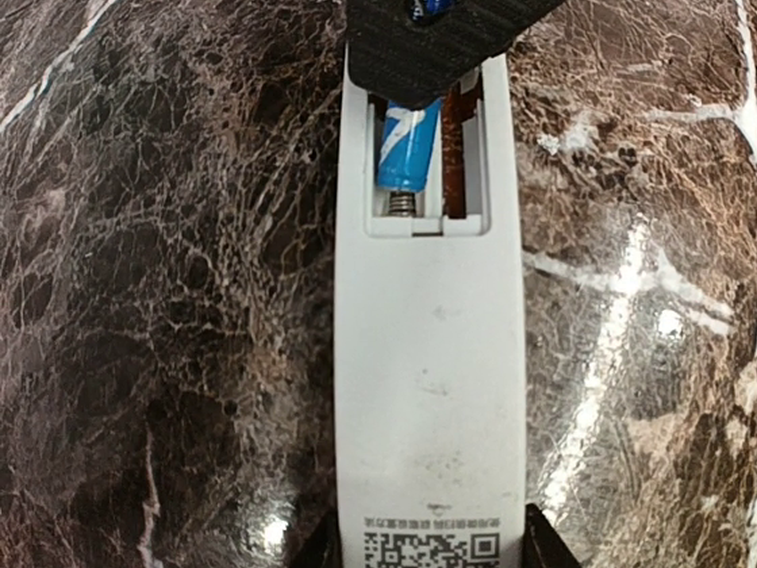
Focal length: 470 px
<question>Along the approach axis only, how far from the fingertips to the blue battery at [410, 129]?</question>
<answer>The approach depth from the fingertips to the blue battery at [410, 129] is about 3.1 centimetres.</answer>
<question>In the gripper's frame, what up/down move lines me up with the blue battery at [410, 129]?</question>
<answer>The gripper's vertical error to the blue battery at [410, 129], expressed in its own frame, is 7.9 centimetres up.</answer>
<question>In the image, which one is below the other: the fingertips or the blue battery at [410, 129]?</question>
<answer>In the image, the fingertips are below the blue battery at [410, 129].</answer>
